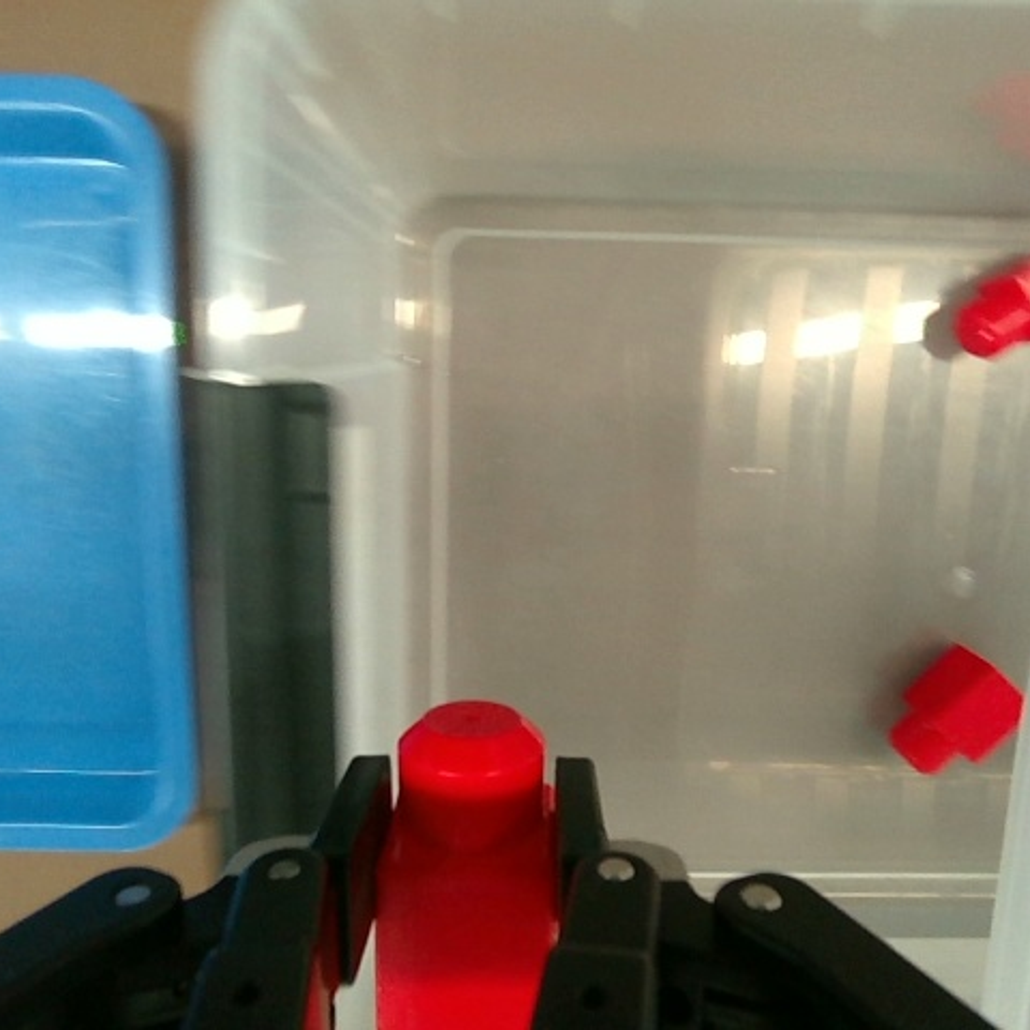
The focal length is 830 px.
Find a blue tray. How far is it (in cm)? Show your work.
Position in the image: (11, 638)
Endpoints: (11, 78), (11, 846)
Size in pixels = 846 - 78 = 768 px
True size: about 32.9 cm
Depth = focal length * true size / size in pixels = 830 * 32.9 / 768 = 35.6 cm
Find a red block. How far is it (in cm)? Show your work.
Position in the image: (966, 707)
Endpoints: (909, 761), (998, 671)
Size in pixels = sqrt((998 - 909)^2 + (761 - 671)^2) = 127 px
True size: about 5.7 cm
Depth = focal length * true size / size in pixels = 830 * 5.7 / 127 = 37.3 cm
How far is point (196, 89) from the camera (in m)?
0.348
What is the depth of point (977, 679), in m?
0.369
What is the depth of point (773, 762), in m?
0.405
